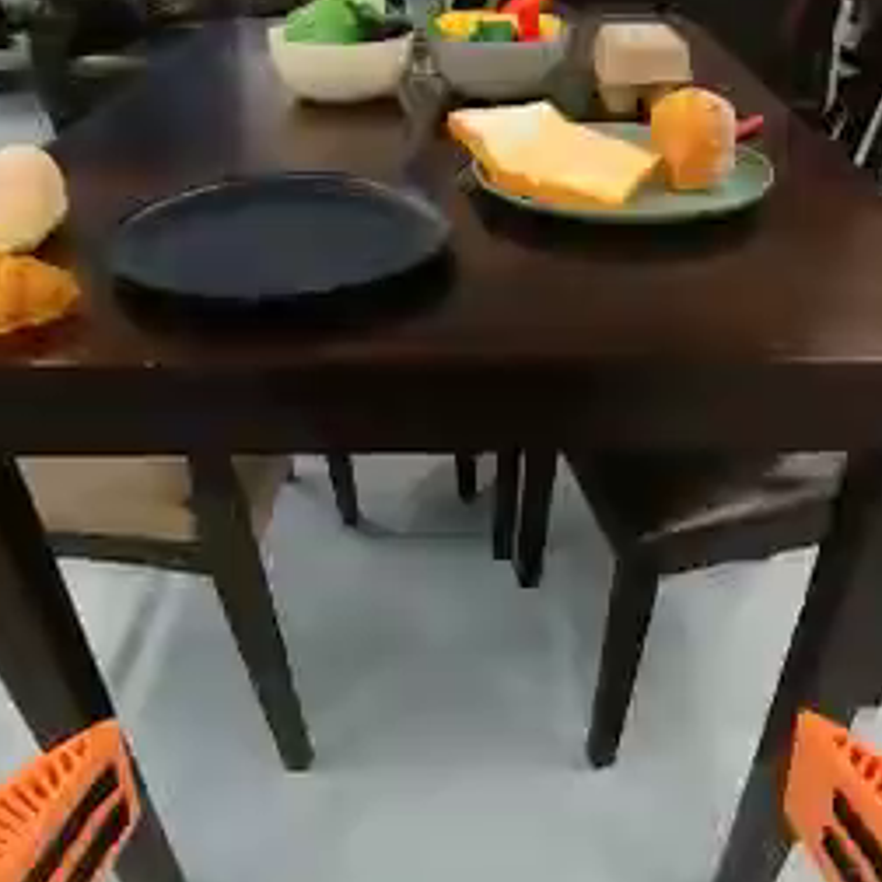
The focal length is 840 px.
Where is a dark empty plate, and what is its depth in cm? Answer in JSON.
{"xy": [278, 243], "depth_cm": 62.4}
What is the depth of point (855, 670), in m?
0.708
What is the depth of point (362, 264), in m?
0.591
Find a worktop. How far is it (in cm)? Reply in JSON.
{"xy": [530, 323], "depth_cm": 53.8}
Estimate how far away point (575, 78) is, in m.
1.033
